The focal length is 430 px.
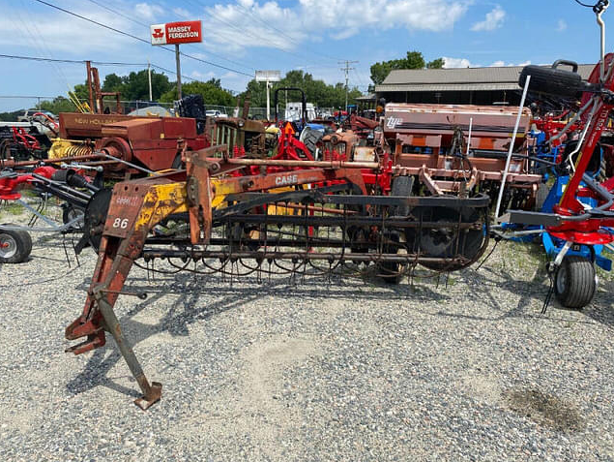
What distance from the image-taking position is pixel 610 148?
27.6ft

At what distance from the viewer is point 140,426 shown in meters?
2.69

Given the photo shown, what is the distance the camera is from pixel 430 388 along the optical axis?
3125mm

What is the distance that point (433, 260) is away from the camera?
4127mm

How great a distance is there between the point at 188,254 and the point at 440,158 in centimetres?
588

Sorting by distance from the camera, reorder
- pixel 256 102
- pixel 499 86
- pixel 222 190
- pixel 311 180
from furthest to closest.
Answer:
1. pixel 256 102
2. pixel 499 86
3. pixel 311 180
4. pixel 222 190

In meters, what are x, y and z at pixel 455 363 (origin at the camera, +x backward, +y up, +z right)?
(-3.44, -1.07, 1.20)

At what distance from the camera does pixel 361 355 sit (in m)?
3.52

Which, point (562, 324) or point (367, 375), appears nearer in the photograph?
point (367, 375)

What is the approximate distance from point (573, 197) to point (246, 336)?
3.52 metres

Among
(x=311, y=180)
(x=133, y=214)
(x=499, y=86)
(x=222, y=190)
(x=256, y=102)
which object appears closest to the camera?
(x=133, y=214)

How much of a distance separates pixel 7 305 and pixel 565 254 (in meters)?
5.66

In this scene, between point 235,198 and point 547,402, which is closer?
point 547,402

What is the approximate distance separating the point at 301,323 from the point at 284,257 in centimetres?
64

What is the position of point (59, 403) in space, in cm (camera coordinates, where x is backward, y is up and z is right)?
(-289, -117, -168)

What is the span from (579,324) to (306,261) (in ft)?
8.94

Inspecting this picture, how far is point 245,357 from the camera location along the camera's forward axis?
3473 mm

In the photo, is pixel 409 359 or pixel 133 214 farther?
pixel 409 359

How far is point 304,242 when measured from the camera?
450 cm

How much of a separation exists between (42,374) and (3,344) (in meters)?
0.71

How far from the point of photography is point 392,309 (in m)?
4.35

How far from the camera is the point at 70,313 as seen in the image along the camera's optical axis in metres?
4.17

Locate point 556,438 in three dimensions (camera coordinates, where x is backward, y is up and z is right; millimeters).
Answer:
(-2689, -1302, 1569)
